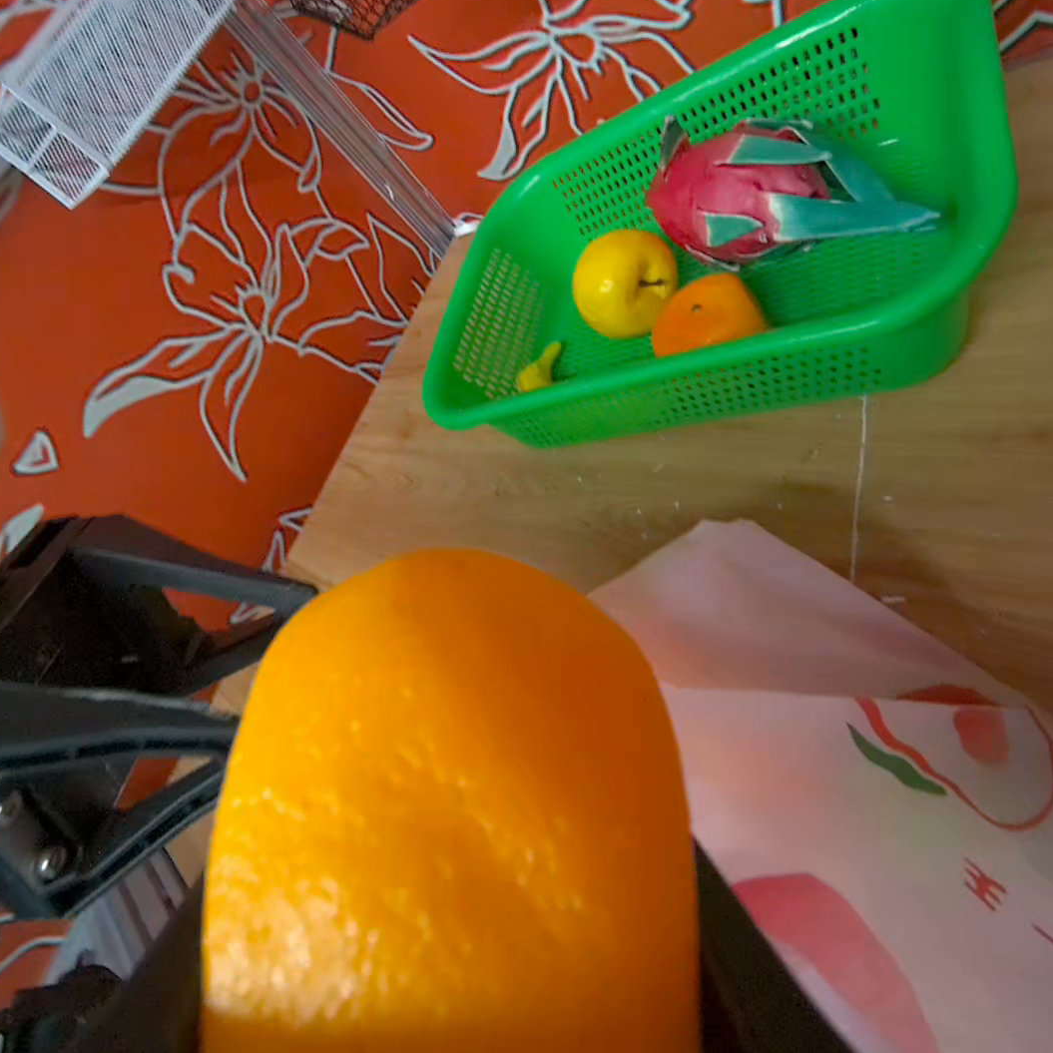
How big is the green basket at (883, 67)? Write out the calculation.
True size ~ 38.7 cm
Opposite edges: (468, 253), (1013, 159)
Size in pixels = sqrt((1013 - 468)**2 + (253 - 159)**2) = 553 px
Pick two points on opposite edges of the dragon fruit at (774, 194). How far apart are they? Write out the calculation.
True size ~ 15.3 cm
Opposite edges: (649, 191), (895, 198)
Size in pixels = sqrt((895 - 649)**2 + (198 - 191)**2) = 246 px
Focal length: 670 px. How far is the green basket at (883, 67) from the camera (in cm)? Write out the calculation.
Depth = focal length * true size / size in pixels = 670 * 38.7 / 553 = 46.9 cm
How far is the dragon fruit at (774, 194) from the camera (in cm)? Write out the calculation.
Depth = focal length * true size / size in pixels = 670 * 15.3 / 246 = 41.7 cm
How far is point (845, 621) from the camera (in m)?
0.27
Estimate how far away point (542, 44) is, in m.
0.63
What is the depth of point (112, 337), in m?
0.67
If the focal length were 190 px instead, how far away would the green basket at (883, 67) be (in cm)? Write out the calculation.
Depth = focal length * true size / size in pixels = 190 * 38.7 / 553 = 13.3 cm
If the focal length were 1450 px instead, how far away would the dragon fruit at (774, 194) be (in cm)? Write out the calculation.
Depth = focal length * true size / size in pixels = 1450 * 15.3 / 246 = 90.2 cm
